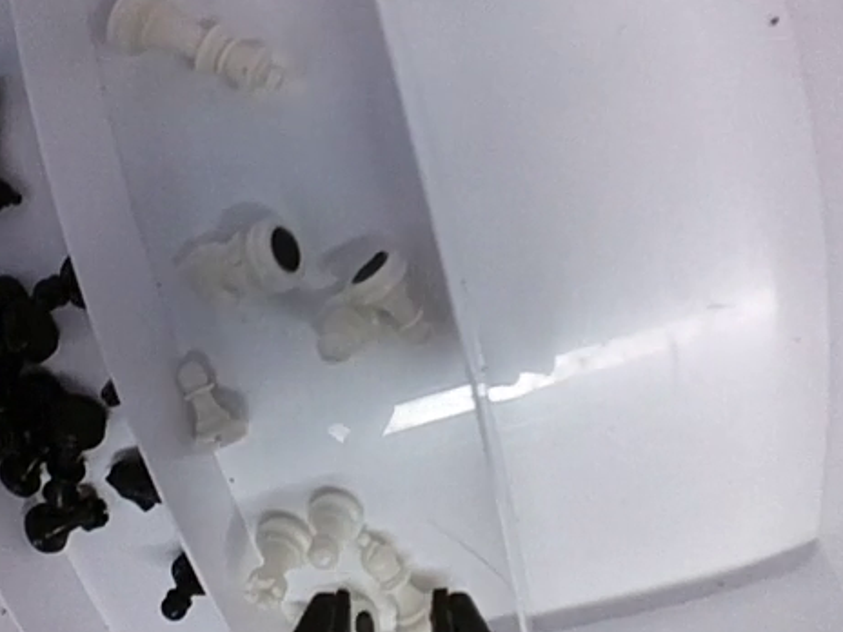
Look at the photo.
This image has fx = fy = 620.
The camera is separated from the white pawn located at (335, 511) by 6.8 in.
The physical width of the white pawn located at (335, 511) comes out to 0.6 in.
